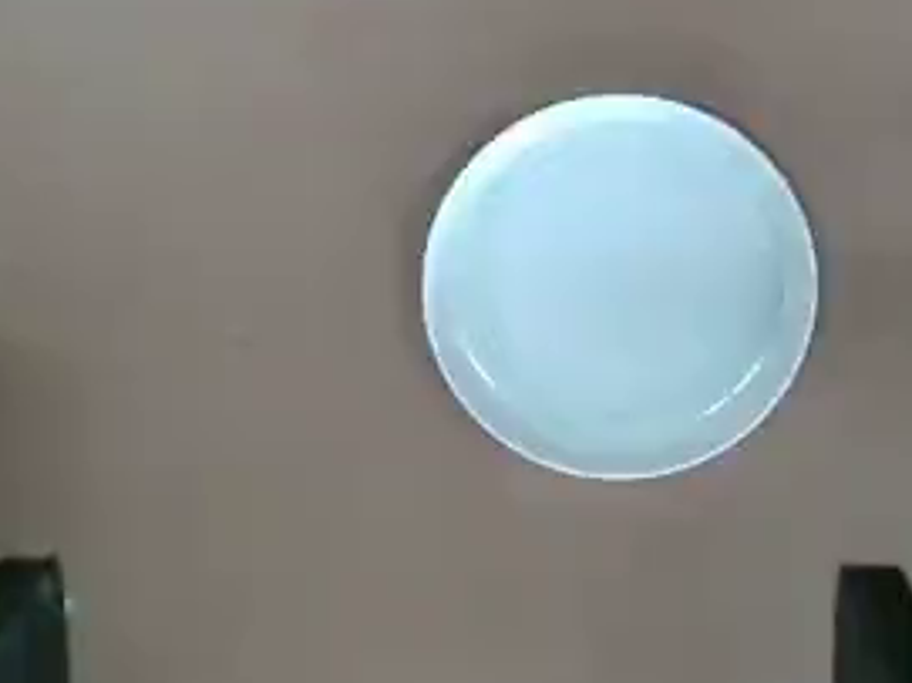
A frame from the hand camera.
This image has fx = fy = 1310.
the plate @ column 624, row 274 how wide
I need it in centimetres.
Just about 18.3 cm.

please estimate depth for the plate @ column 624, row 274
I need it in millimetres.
622 mm or so.

